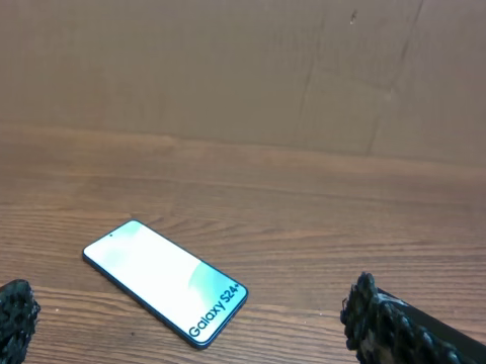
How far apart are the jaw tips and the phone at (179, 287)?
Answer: 8.4 in.
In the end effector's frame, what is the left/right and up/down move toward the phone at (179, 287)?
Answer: 0.6 in to the left, 5.7 in down.
